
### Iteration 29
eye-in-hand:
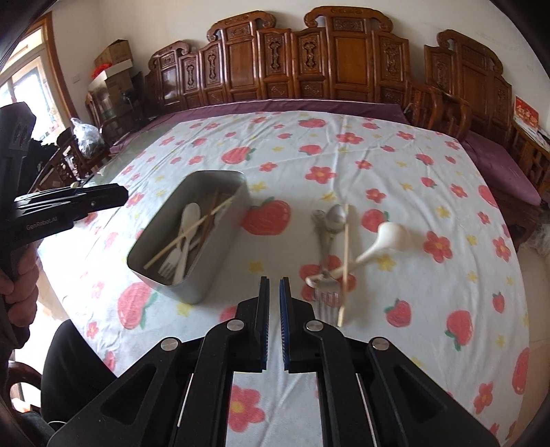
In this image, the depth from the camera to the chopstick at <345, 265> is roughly 25.3 cm.

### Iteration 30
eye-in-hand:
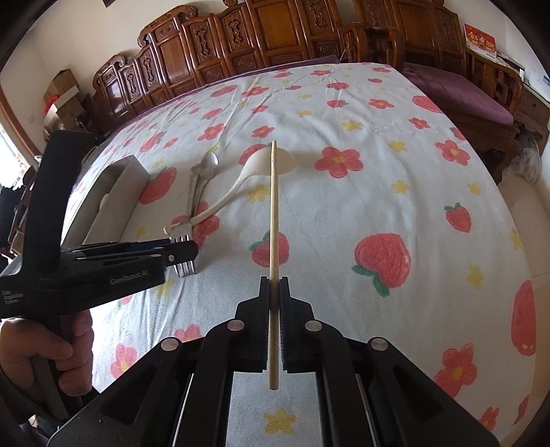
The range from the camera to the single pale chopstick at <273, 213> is 15.1 cm.
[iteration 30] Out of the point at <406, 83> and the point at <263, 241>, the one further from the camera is the point at <406, 83>.
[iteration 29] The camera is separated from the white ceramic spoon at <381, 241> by 24.8 cm.
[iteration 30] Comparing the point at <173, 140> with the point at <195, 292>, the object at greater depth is the point at <173, 140>.
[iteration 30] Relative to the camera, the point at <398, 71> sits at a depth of 45.9 cm.
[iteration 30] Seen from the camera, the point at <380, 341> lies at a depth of 6.6 cm.
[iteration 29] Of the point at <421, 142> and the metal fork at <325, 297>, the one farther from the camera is the point at <421, 142>.
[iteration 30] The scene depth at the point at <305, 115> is 30.0 cm.
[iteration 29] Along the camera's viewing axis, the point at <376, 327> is 19.8 cm out.
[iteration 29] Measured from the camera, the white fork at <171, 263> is 27.7 cm away.
